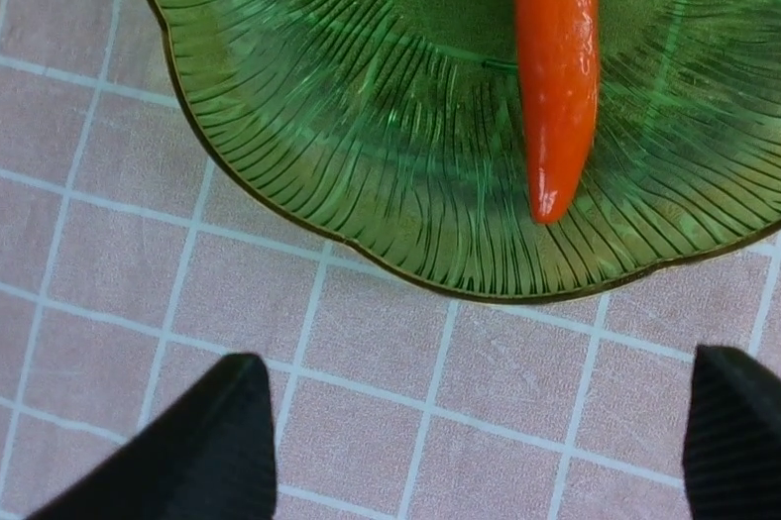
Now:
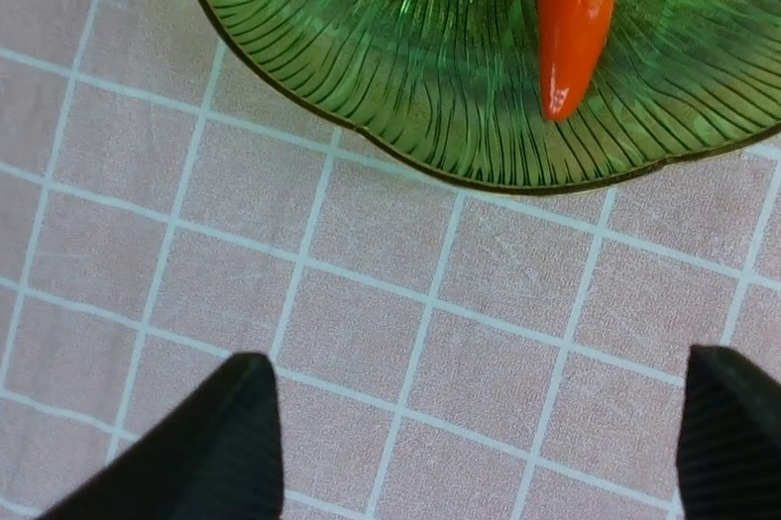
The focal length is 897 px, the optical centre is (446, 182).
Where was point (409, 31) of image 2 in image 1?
[398, 137]
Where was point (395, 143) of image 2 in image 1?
[385, 254]
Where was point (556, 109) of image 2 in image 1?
[546, 212]
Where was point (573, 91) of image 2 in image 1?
[562, 194]
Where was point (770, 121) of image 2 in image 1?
[760, 223]
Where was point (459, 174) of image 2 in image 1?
[450, 285]
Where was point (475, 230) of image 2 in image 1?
[470, 334]
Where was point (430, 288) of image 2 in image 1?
[427, 395]
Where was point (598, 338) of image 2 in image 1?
[600, 442]
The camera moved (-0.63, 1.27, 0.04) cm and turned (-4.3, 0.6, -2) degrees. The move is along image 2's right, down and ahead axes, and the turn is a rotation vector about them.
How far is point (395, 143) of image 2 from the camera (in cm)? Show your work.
In image 1: (385, 254)
Lens distortion: small
With the camera's turn undone = (385, 254) rotated by (4.3, -0.6, 2) degrees = (374, 184)
Shift in y = 184 - 143 = 41 px
Pixels from centre = 184 - 182 = 2 px
Depth = (focal length * move down - pixels from centre * move ahead) / shift = (897 * 1.27 - 2 * 0.04) / 41 = (1139.19 - 0.08) / 41 = 1139.11 / 41 = 27.8 cm
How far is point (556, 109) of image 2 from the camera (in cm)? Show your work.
In image 1: (546, 212)
Lens distortion: small
With the camera's turn undone = (546, 212) rotated by (4.3, -0.6, 2) degrees = (537, 148)
Shift in y = 148 - 109 = 39 px
Pixels from centre = 148 - 182 = -34 px
Depth = (focal length * move down - pixels from centre * move ahead) / shift = (897 * 1.27 - (-34) * 0.04) / 39 = (1139.19 - (-1.36)) / 39 = 1140.55 / 39 = 29.2 cm
